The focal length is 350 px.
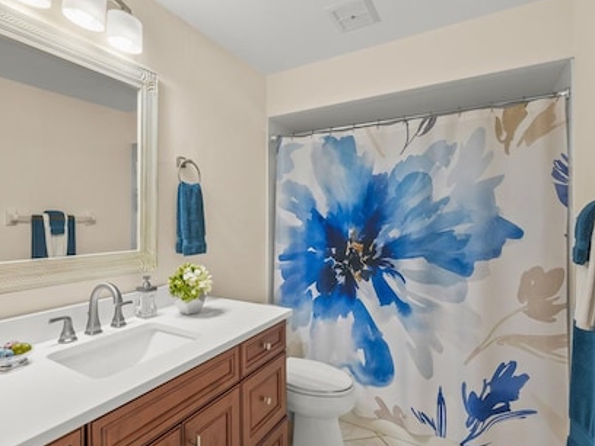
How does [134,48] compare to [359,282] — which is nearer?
[134,48]

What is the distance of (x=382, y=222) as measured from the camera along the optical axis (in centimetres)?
217

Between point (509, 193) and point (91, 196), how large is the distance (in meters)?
1.95

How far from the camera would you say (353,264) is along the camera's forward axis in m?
2.23

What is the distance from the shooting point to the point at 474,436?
197cm

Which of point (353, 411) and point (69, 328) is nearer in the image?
point (69, 328)

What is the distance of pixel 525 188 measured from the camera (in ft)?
6.23

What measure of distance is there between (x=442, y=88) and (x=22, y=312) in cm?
223

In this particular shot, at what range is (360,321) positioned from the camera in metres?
2.21

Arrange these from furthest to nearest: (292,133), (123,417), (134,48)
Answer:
(292,133)
(134,48)
(123,417)

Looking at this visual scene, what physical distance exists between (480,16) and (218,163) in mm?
1532

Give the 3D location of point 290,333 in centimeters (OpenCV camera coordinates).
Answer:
(-7, 74, 238)

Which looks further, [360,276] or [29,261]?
[360,276]

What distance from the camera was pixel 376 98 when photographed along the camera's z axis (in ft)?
7.16

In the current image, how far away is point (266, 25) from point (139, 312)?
5.17 feet

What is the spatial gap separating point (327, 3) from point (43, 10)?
4.02 feet

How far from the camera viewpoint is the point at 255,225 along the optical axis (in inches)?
91.8

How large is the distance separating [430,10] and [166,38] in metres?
1.30

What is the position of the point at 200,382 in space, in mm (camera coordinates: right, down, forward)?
(-313, 503, 1067)

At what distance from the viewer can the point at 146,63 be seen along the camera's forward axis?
5.04 feet

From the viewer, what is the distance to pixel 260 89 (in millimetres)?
2416

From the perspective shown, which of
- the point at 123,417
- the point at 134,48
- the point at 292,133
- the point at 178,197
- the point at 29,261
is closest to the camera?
the point at 123,417

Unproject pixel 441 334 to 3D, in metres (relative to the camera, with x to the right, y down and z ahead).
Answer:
(0.75, 0.61, 2.03)
